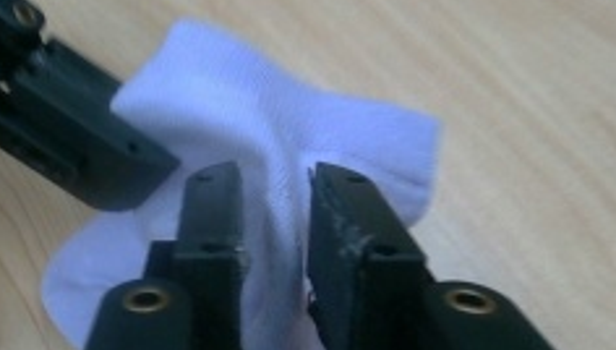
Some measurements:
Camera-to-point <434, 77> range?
Approximately 9.7 inches.
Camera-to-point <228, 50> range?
Approximately 4.3 inches.
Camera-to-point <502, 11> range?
Approximately 10.7 inches.
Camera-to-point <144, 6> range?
Approximately 10.5 inches.
